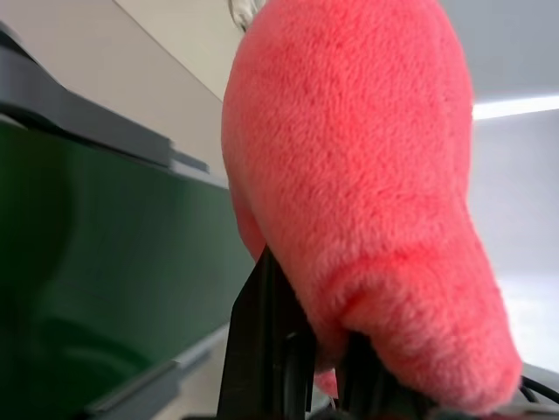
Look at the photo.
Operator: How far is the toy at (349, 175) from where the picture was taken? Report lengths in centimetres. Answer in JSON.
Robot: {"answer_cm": 5.5}
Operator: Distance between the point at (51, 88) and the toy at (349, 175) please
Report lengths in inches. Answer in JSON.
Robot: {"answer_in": 3.4}
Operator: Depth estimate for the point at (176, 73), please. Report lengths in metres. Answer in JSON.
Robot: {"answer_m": 0.305}
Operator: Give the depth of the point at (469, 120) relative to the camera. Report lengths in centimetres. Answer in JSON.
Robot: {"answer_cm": 6.7}
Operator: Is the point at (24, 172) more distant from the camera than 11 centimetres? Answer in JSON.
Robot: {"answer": false}
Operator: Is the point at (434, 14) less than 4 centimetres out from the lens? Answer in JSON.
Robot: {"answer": false}
